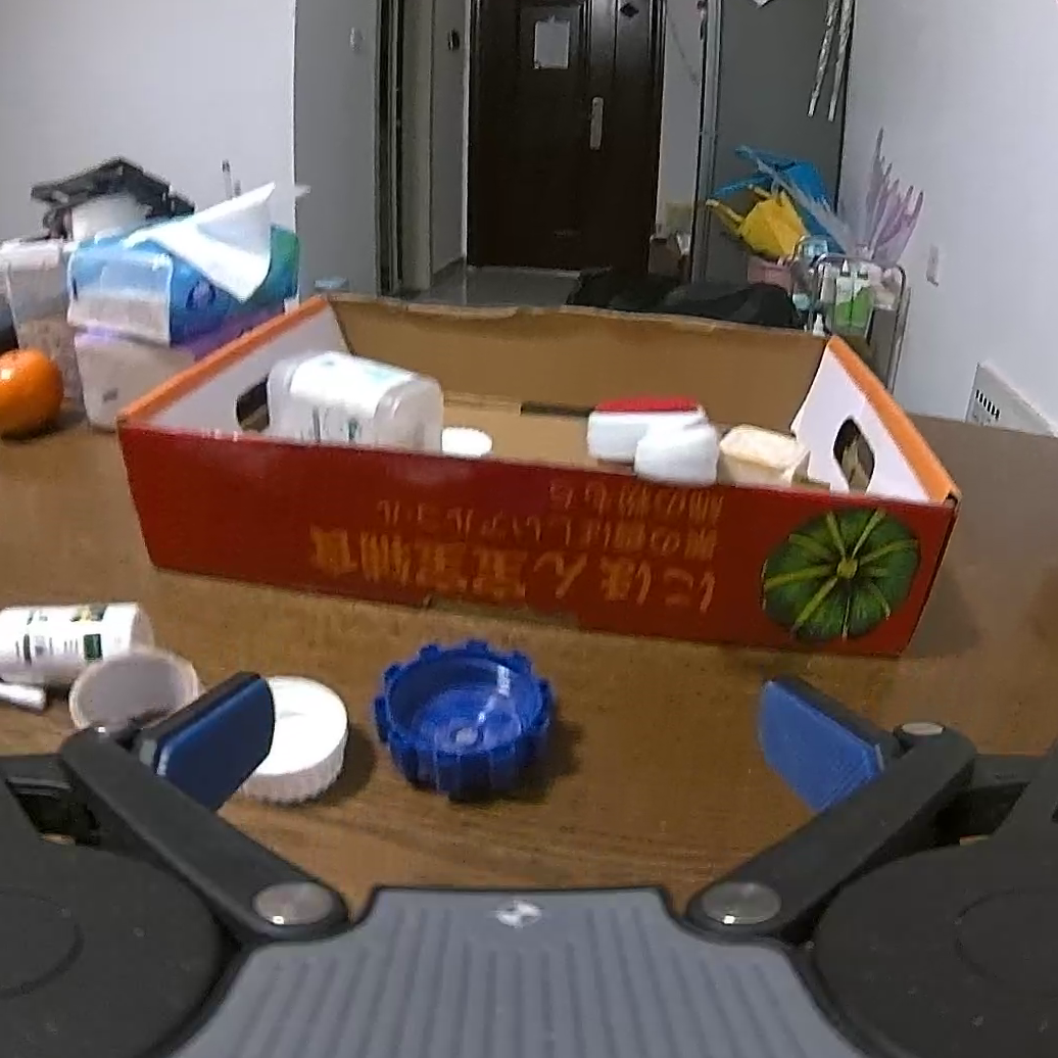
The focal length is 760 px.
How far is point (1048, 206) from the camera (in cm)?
97.5
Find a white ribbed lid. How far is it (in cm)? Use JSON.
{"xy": [311, 720], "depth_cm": 21.7}
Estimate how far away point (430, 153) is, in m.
3.737
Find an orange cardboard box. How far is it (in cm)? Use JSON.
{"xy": [532, 527], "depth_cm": 26.4}
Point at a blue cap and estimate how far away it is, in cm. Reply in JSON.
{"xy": [465, 716], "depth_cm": 22.7}
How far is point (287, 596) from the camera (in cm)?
29.8
